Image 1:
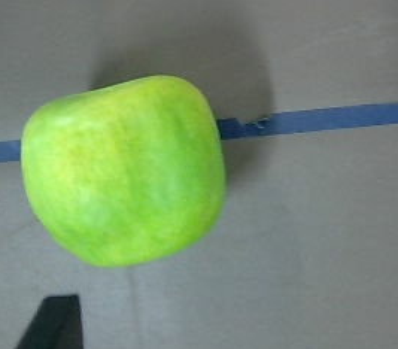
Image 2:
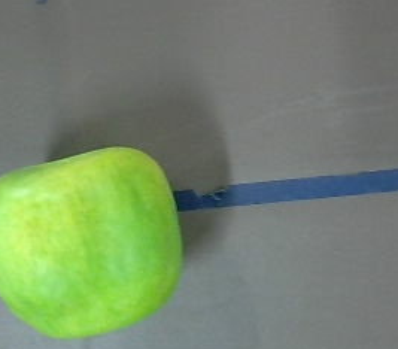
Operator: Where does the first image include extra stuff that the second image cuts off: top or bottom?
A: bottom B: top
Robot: A
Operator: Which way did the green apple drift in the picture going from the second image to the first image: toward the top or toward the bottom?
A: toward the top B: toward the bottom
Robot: A
